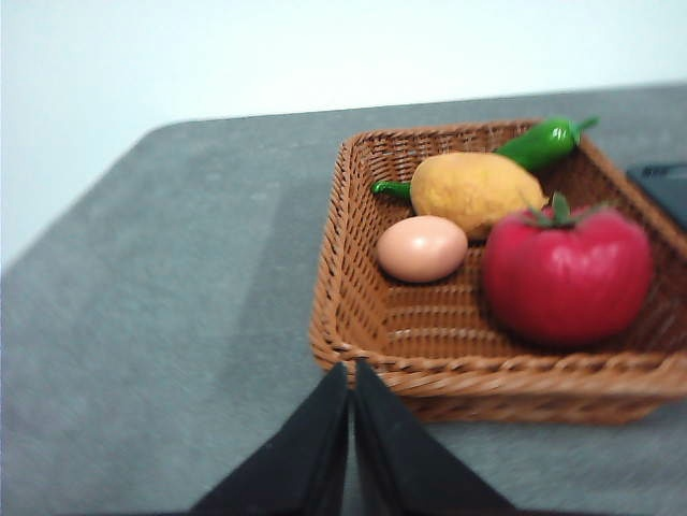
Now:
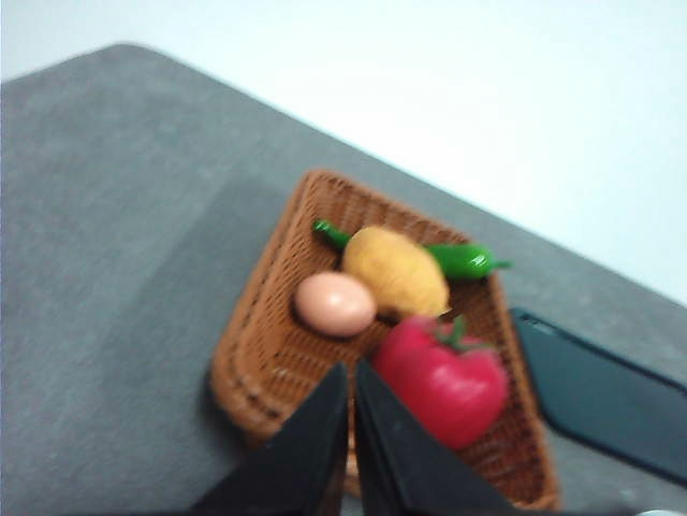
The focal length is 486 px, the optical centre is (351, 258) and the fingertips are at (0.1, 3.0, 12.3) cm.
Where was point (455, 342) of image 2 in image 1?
[562, 218]
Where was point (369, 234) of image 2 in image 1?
[427, 167]
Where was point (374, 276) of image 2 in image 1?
[450, 204]
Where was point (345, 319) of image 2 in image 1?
[437, 258]
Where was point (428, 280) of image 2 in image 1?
[508, 178]
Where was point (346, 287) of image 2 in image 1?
[424, 228]
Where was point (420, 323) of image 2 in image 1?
[513, 218]
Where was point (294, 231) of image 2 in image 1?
[349, 200]
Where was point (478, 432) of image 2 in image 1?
[635, 301]
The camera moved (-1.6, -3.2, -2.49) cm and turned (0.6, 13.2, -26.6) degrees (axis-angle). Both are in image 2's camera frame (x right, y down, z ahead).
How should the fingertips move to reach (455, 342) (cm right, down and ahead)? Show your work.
Same point in image 1: (562, 218)
Lens distortion: small
Corrected for the turn = (562, 218) rotated by (-0.6, -13.2, 26.6) degrees = (437, 293)
Disparity in y = 293 - 342 = -49 px
Pixels from centre = 293 - 258 = 35 px
Depth = (focal length * move down - pixels from centre * move ahead) / disparity = (486 * (-3.2) - 35 * (-2.49)) / (-49) = (-1555.2 - (-87.15)) / (-49) = -1468.05 / (-49) = 30.0 cm
Right of the camera = (x - centre x) * depth / focal length = (455 - 351) * 30.0 / 486 = 6.4 cm
Down from the camera = (y - centre y) * depth / focal length = (342 - 258) * 30.0 / 486 = 5.2 cm
Offset = (right, down, depth) - fingertips = (6.4, 5.2, 30.0) - (0.1, 3.0, 12.3) = (6.3, 2.2, 17.7) cm
Between the fingers? no
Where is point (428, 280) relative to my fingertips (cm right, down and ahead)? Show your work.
Same point in image 1: (508, 178)
Lens distortion: small
Corrected for the turn = (508, 178) rotated by (-0.6, -13.2, 26.6) degrees = (411, 237)
Disparity in y = 237 - 280 = -43 px
Pixels from centre = 237 - 258 = -21 px
Depth = (focal length * move down - pixels from centre * move ahead) / disparity = (486 * (-3.2) - (-21) * (-2.49)) / (-43) = (-1555.2 - 52.29) / (-43) = -1607.49 / (-43) = 37.4 cm
Right of the camera = (x - centre x) * depth / focal length = (428 - 351) * 37.4 / 486 = 5.9 cm
Down from the camera = (y - centre y) * depth / focal length = (280 - 258) * 37.4 / 486 = 1.7 cm
Offset = (right, down, depth) - fingertips = (5.9, 1.7, 37.4) - (0.1, 3.0, 12.3) = (5.8, -1.3, 25.1) cm
Between the fingers? no
